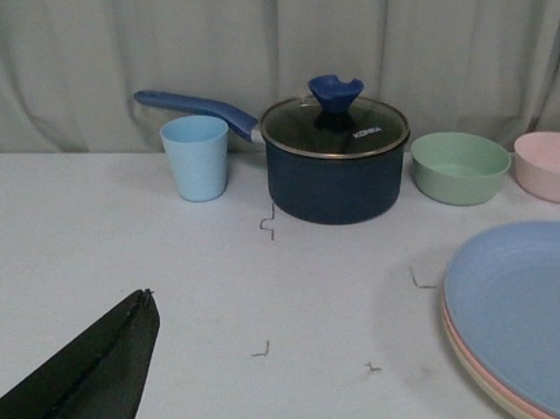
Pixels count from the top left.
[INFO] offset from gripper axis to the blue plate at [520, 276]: right by 186mm, then down by 239mm
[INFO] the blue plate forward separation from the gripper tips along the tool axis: 290mm
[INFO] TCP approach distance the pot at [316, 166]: 388mm
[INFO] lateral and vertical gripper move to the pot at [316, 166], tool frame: left by 1mm, then down by 176mm
